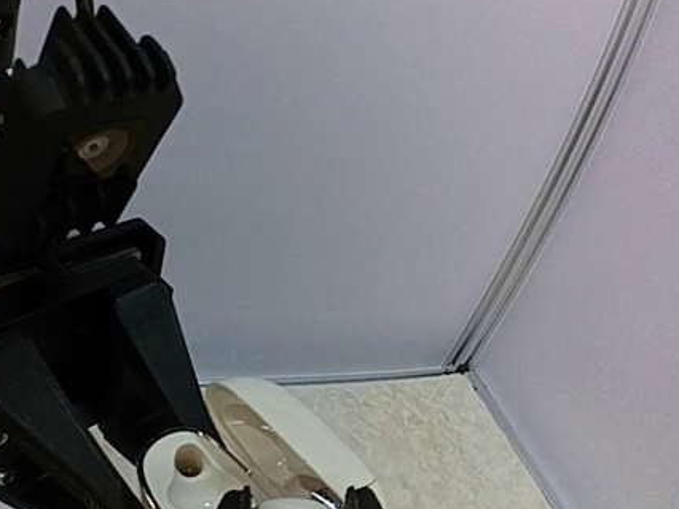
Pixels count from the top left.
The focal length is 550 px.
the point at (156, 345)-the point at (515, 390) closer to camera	point at (156, 345)
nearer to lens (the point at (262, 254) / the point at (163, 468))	point at (163, 468)
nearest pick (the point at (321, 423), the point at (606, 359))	point at (321, 423)
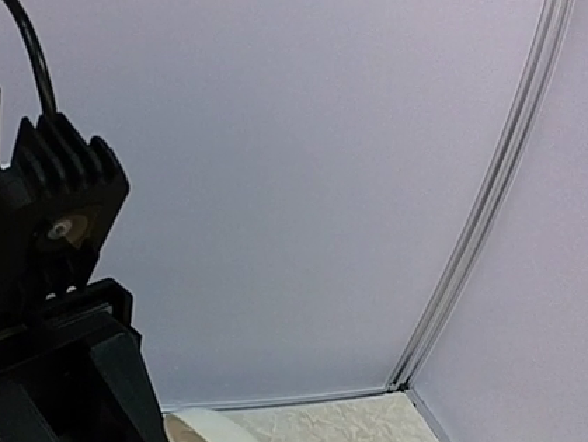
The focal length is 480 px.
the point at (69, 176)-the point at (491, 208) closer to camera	point at (69, 176)
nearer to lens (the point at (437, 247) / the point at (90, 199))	point at (90, 199)
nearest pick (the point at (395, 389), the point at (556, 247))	point at (556, 247)
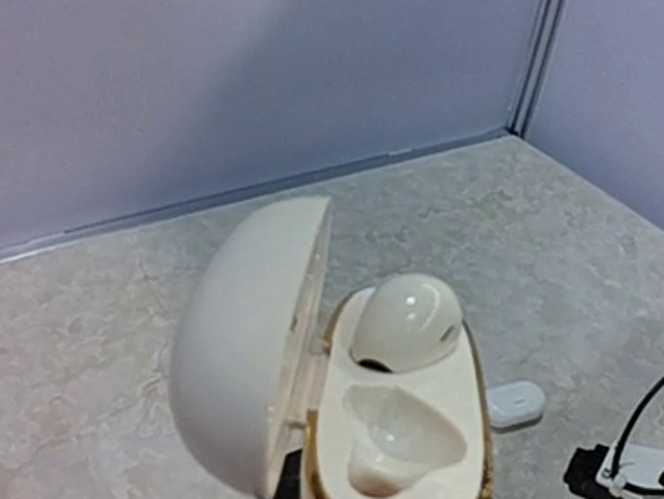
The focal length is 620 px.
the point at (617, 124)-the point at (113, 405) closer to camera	point at (113, 405)
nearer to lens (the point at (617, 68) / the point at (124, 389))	point at (124, 389)
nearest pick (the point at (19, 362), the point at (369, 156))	point at (19, 362)
